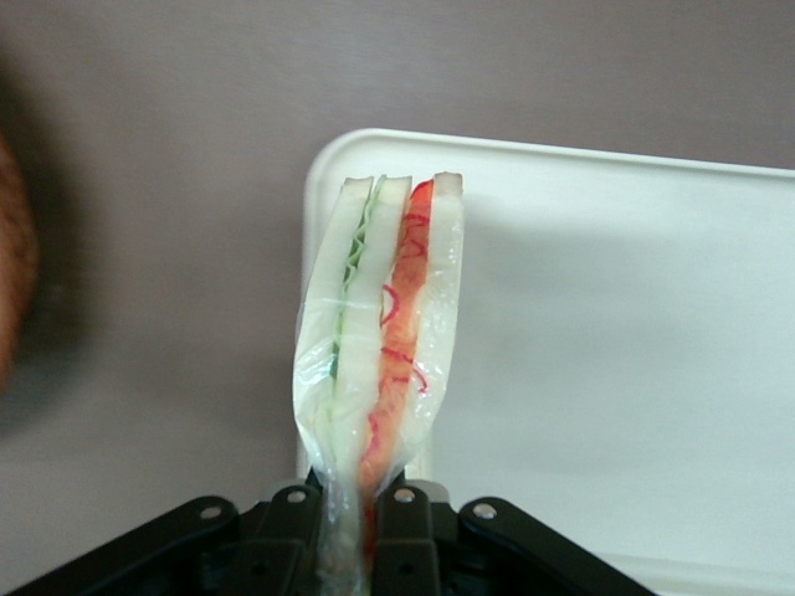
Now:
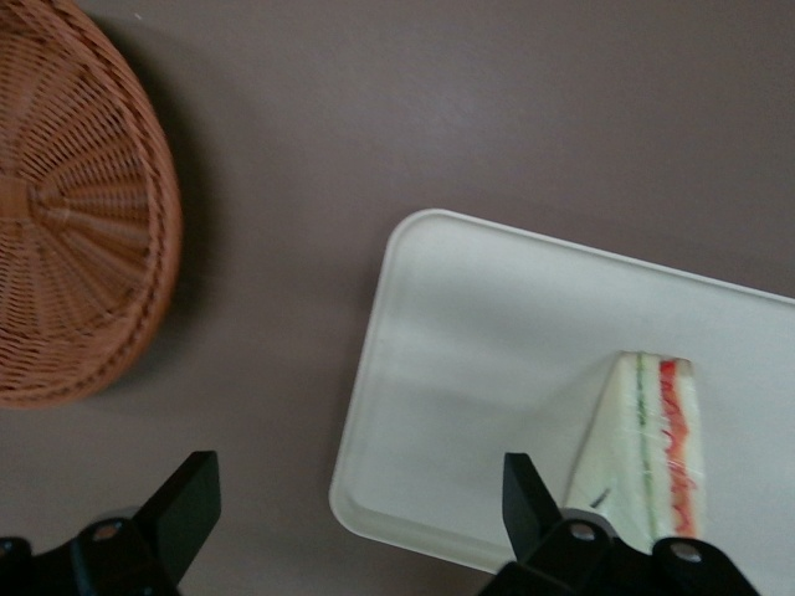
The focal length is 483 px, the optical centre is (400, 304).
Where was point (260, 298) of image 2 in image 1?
[160, 290]
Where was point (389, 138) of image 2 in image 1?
[284, 39]
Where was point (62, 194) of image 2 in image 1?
out of view
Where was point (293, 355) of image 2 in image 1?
[220, 356]
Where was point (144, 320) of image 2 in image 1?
out of view
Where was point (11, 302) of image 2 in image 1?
out of view
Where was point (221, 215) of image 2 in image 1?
[82, 187]
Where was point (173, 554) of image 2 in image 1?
on the gripper
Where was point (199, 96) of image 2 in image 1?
out of view
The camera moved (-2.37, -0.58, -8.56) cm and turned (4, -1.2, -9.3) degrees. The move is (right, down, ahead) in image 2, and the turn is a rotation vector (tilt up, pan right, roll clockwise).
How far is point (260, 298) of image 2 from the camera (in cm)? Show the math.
Match in image 1: (160, 290)
Lens distortion: small
Without the rotation = (160, 290) rotated by (-4, 1.2, 9.3) degrees = (176, 286)
Disparity in x = 176 - 260 = -84 px
Pixels from centre = 176 - 400 = -224 px
Depth = (focal length * move right - pixels from centre * move ahead) / disparity = (483 * (-2.37) - (-224) * (-8.56)) / (-84) = (-1144.71 - 1917.44) / (-84) = -3062.15 / (-84) = 36.5 cm
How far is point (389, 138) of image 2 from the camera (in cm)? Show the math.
Match in image 1: (284, 39)
Lens distortion: small
Without the rotation = (284, 39) rotated by (-4, 1.2, 9.3) degrees = (338, 68)
Disparity in y = 68 - 138 = -70 px
Pixels from centre = 68 - 304 = -236 px
Depth = (focal length * move down - pixels from centre * move ahead) / disparity = (483 * (-0.58) - (-236) * (-8.56)) / (-70) = (-280.14 - 2020.16) / (-70) = -2300.3 / (-70) = 32.9 cm
